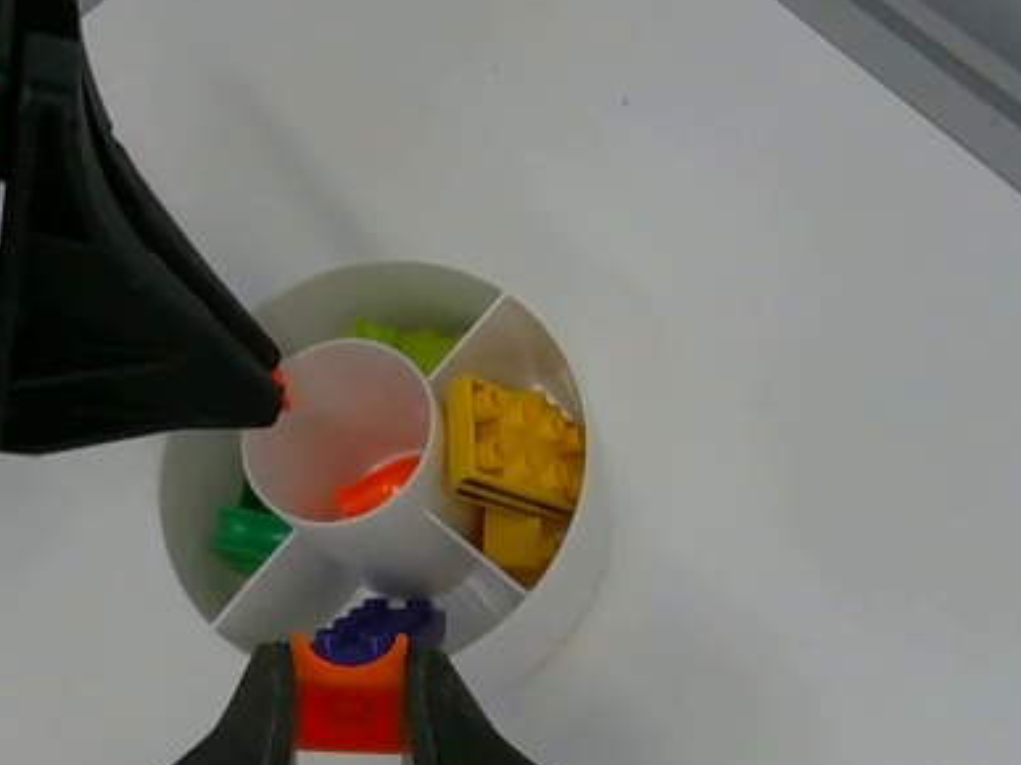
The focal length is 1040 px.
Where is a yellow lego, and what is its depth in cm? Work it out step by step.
Pixel: (510, 441)
Endpoints: (499, 508), (525, 392)
Size in the image = sqrt((525 - 499)^2 + (508 - 392)^2) = 119 px
Actual size ≈ 3.7 cm
Distance from the camera = focal length * actual size / size in the image = 1040 * 3.7 / 119 = 32.3 cm
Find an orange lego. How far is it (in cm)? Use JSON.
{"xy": [346, 703], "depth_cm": 14.1}
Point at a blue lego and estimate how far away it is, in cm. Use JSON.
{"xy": [370, 626], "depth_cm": 34.4}
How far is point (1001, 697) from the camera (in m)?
0.347
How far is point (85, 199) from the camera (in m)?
0.215
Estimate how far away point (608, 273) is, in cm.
44.0
